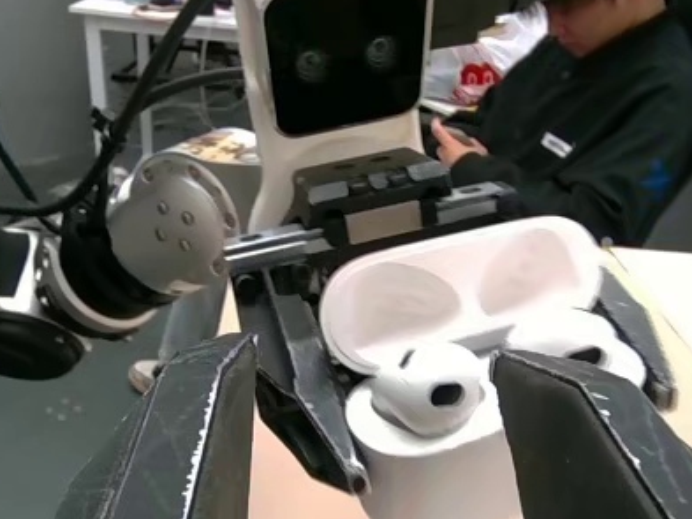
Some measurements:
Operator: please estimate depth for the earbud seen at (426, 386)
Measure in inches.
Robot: Somewhere near 4.7 in.
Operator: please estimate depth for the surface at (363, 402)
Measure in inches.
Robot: Somewhere near 5.0 in.
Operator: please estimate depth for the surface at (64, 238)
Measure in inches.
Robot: Somewhere near 12.4 in.
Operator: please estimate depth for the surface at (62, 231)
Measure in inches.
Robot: Somewhere near 12.5 in.
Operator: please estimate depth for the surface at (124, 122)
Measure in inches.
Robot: Somewhere near 10.6 in.
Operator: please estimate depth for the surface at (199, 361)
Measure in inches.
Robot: Somewhere near 3.1 in.
